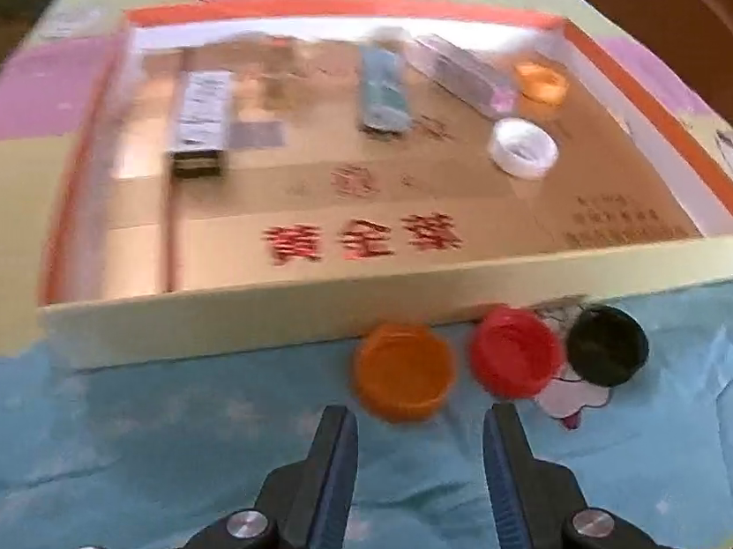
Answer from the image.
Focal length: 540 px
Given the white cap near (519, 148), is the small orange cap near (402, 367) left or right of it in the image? Left.
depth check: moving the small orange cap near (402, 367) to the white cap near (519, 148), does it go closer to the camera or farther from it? Farther.
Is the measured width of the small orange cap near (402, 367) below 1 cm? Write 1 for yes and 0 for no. 0
